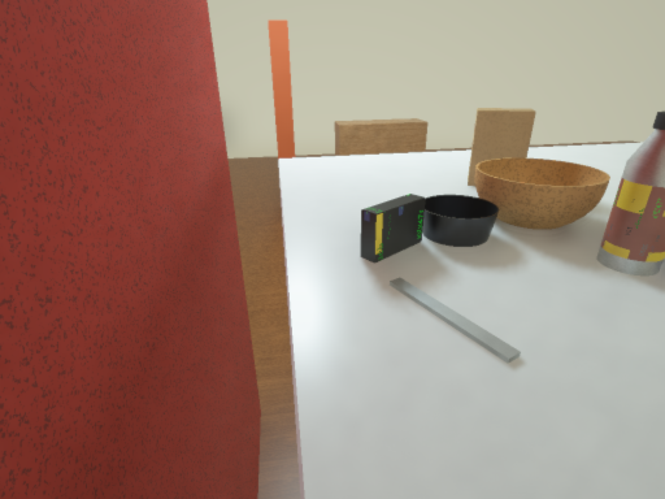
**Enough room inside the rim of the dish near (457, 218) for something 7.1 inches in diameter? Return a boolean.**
false

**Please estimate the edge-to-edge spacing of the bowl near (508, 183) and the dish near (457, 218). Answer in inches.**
0.3

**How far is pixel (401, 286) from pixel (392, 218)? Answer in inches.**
3.1

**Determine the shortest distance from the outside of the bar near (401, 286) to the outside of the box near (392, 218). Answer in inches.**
1.6

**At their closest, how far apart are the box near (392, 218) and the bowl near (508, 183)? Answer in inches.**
3.9

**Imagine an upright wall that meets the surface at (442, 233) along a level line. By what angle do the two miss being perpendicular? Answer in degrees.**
79

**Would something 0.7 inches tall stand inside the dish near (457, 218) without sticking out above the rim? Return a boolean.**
true

